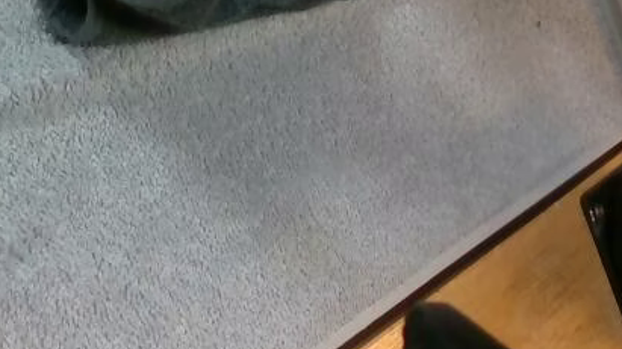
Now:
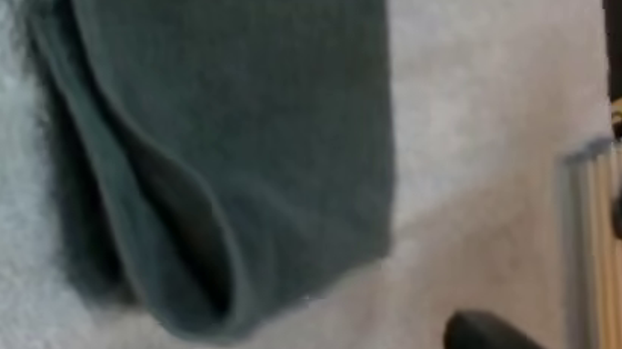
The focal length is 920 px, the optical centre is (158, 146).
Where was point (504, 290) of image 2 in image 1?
[533, 47]
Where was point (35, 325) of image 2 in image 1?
[34, 76]
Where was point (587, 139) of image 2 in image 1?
out of view
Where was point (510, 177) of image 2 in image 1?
out of view
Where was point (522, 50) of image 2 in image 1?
out of view
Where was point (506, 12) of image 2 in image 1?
out of view
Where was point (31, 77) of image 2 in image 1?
out of view
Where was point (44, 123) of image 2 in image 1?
out of view
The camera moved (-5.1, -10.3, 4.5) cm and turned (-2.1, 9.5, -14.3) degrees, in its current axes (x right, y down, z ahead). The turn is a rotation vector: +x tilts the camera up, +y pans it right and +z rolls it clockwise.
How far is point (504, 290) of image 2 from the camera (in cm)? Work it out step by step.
In image 1: (533, 47)
Lens distortion: small
Corrected for the turn = (533, 47) rotated by (2.1, -9.5, 14.3) degrees = (383, 92)
Shift in y = 92 - 290 = -198 px
Pixels from centre = 92 - 146 = -54 px
Depth = (focal length * move down - pixels from centre * move ahead) / shift = (920 * (-10.3) - (-54) * 4.5) / (-198) = (-9476 - (-243)) / (-198) = -9233 / (-198) = 46.6 cm
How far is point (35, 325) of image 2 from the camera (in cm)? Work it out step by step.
In image 1: (34, 76)
Lens distortion: small
Corrected for the turn = (34, 76) rotated by (2.1, -9.5, 14.3) degrees = (-99, -10)
Shift in y = -10 - 325 = -335 px
Pixels from centre = -10 - 146 = -156 px
Depth = (focal length * move down - pixels from centre * move ahead) / shift = (920 * (-10.3) - (-156) * 4.5) / (-335) = (-9476 - (-702)) / (-335) = -8774 / (-335) = 26.2 cm
